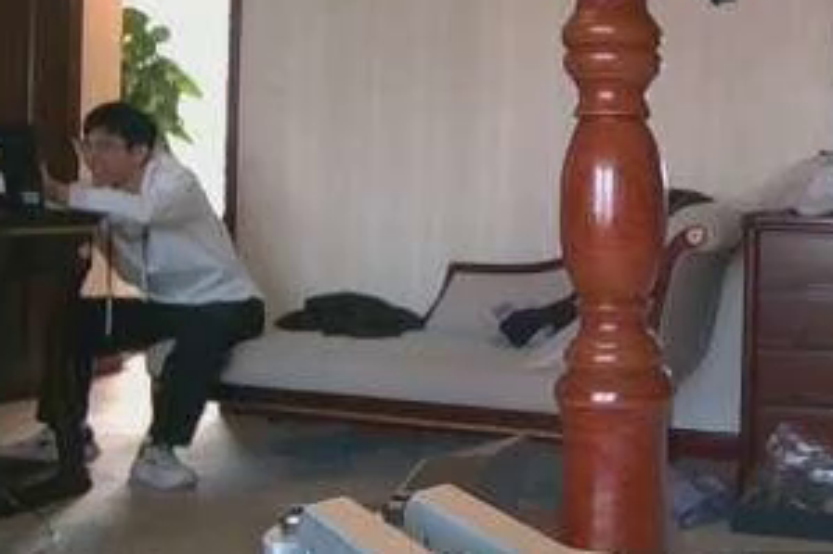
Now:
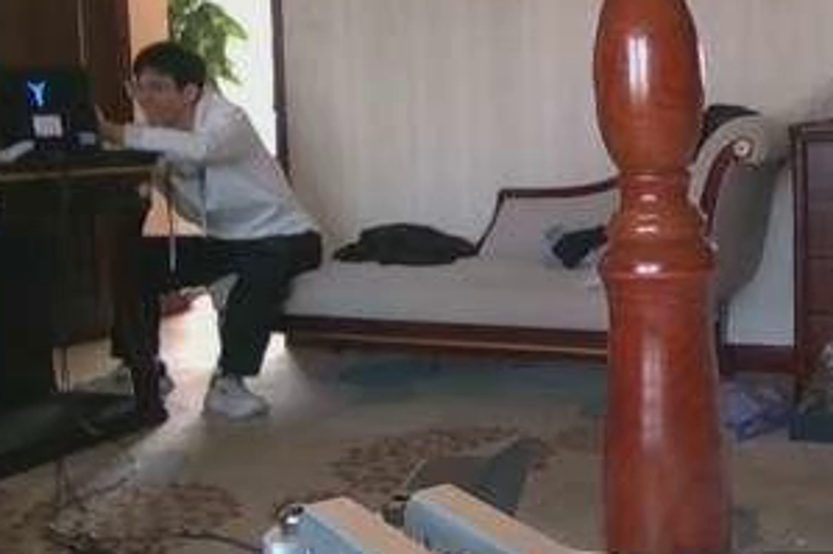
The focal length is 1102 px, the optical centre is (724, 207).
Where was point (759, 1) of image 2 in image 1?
[718, 89]
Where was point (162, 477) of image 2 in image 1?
[82, 551]
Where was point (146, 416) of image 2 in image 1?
[68, 484]
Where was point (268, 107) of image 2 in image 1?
[219, 169]
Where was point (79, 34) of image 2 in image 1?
[28, 89]
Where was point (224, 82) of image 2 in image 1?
[174, 139]
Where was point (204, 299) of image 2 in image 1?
[138, 362]
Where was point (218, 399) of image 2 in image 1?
[146, 469]
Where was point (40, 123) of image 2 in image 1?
out of view
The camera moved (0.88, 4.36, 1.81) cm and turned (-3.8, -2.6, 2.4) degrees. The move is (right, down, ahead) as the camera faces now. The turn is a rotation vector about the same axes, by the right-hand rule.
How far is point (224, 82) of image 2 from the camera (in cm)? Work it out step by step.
In image 1: (174, 139)
Lens distortion: small
With the camera's turn undone = (174, 139) rotated by (3.8, 2.6, -2.4) degrees = (228, 89)
Disparity in y = 89 - 82 = 7 px, too small to triangulate
Depth ≈ 470.1 cm
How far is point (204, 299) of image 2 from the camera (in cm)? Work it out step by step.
In image 1: (138, 362)
Lens distortion: small
With the camera's turn undone = (138, 362) rotated by (3.8, 2.6, -2.4) degrees = (210, 308)
Disparity in y = 308 - 299 = 9 px, too small to triangulate
Depth ≈ 471.5 cm
